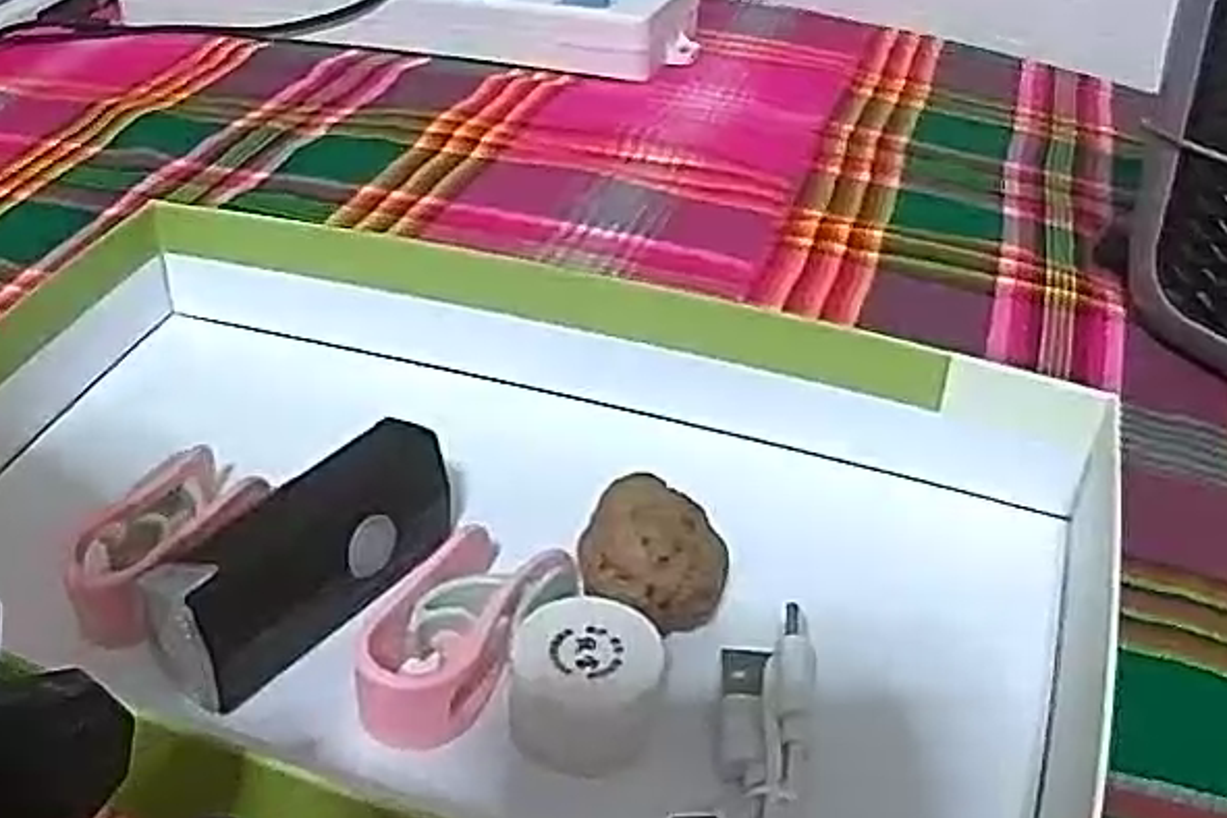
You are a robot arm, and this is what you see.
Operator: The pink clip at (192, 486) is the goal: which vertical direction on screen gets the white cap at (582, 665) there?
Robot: Up
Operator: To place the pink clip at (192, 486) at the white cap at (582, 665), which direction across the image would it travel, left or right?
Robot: Right
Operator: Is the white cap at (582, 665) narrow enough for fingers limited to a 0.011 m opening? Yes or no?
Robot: No
